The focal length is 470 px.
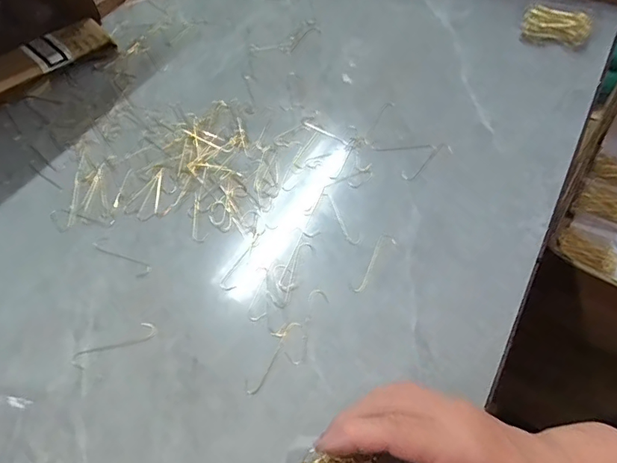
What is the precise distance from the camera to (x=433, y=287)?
38.3 centimetres

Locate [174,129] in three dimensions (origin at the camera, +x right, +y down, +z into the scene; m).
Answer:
(-0.143, -0.109, 0.506)

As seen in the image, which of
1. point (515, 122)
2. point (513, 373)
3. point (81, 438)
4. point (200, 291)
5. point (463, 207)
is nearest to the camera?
point (81, 438)

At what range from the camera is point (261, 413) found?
33.3 centimetres

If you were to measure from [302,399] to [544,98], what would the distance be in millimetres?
427

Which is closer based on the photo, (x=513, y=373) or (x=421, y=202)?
(x=421, y=202)

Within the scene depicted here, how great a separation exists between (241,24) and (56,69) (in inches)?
9.30

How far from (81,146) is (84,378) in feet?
0.84

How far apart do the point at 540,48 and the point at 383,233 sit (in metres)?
0.35

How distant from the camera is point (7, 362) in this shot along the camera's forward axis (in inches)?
14.32

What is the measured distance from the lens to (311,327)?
0.37m

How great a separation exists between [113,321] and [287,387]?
0.15m

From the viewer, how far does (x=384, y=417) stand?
0.875ft

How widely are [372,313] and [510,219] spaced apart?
0.16 metres

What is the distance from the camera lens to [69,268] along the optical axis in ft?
1.35

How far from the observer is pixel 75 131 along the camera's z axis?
514 millimetres

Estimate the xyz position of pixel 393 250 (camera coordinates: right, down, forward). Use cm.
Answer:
(7.3, 1.6, 40.7)

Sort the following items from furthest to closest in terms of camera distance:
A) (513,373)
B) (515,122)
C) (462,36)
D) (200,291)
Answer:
(513,373), (462,36), (515,122), (200,291)

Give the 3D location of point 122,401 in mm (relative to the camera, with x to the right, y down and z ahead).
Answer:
(-135, 123, 343)

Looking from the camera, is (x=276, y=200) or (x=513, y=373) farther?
(x=513, y=373)

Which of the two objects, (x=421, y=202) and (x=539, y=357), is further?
(x=539, y=357)

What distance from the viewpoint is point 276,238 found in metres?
0.42

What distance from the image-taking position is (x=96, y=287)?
400mm
